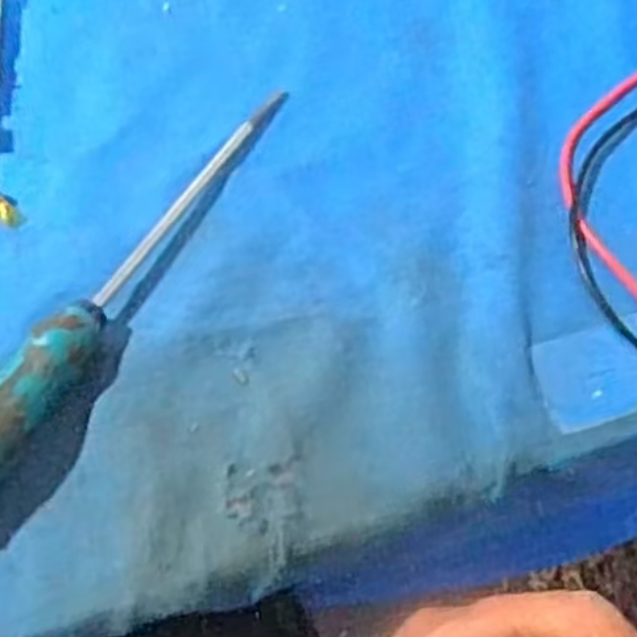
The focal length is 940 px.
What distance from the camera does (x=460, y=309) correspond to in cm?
41.3

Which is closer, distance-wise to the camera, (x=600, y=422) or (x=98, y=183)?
(x=600, y=422)

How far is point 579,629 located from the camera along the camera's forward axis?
0.792ft

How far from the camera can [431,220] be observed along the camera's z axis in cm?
43.3

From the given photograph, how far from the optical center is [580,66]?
1.522 feet

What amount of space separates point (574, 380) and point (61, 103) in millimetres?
280

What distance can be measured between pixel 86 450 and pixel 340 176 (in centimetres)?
17.2

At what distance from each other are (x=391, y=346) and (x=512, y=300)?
5.7 centimetres

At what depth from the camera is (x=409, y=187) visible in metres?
0.441

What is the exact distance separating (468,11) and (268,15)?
10.1cm

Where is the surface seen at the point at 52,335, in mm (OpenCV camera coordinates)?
(-110, 7, 387)

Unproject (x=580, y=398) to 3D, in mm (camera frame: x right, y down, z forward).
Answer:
(111, 34, 396)

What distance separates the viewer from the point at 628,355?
15.94 inches

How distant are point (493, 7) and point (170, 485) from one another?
287mm

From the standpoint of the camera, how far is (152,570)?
37.3cm

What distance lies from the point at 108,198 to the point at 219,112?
6.9 centimetres

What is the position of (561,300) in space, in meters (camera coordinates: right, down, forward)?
(0.107, -0.008, 0.416)

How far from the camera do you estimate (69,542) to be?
0.379m

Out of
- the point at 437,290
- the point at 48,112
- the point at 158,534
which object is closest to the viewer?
the point at 158,534

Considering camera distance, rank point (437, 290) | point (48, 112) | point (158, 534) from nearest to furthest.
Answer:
point (158, 534) < point (437, 290) < point (48, 112)

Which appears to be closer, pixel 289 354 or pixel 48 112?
pixel 289 354

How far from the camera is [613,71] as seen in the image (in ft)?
1.510

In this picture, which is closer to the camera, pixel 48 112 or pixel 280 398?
pixel 280 398
